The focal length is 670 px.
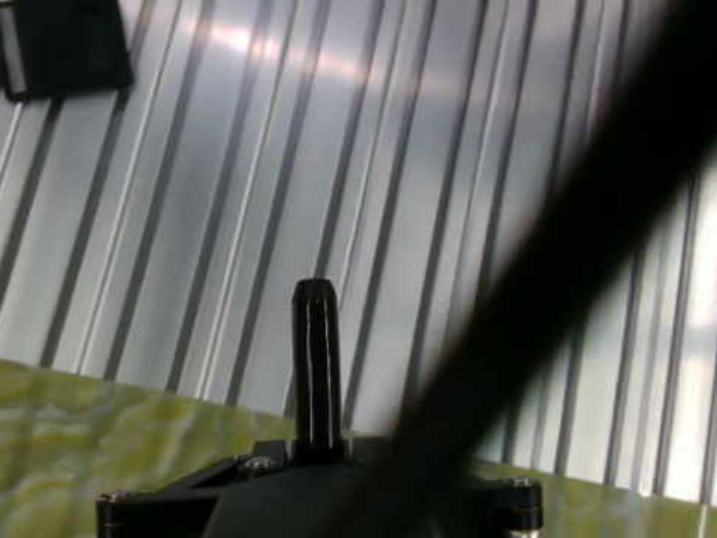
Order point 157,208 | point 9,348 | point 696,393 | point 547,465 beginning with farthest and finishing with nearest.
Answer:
1. point 696,393
2. point 547,465
3. point 157,208
4. point 9,348

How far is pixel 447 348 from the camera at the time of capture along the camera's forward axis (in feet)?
1.59

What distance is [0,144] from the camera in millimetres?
436

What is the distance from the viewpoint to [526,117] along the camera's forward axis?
0.53m

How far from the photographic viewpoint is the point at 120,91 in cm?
45.9

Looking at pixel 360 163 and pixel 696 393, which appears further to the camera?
pixel 696 393

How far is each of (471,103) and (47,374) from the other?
356 millimetres

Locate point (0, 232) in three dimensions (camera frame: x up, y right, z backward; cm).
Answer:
(2.4, -23.1, -42.7)

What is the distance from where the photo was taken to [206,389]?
44.2cm

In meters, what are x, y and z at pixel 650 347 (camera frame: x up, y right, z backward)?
(-0.059, 0.220, -0.522)

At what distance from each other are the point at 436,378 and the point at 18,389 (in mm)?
277

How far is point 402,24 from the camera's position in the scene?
0.52 metres

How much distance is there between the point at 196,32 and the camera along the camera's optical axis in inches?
18.82

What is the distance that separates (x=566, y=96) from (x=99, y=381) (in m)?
0.40

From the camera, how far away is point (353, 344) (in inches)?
18.49

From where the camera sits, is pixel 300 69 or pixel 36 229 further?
pixel 300 69

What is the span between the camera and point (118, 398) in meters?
0.43

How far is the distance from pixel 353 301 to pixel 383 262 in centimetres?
3.6

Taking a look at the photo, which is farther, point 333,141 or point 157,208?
point 333,141

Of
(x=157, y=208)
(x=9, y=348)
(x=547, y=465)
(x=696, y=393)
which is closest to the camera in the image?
(x=9, y=348)

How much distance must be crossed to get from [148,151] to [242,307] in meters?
0.12

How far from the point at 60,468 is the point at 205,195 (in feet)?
0.65

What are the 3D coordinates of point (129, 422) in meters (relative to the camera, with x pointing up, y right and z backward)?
(-0.098, -0.147, -0.426)
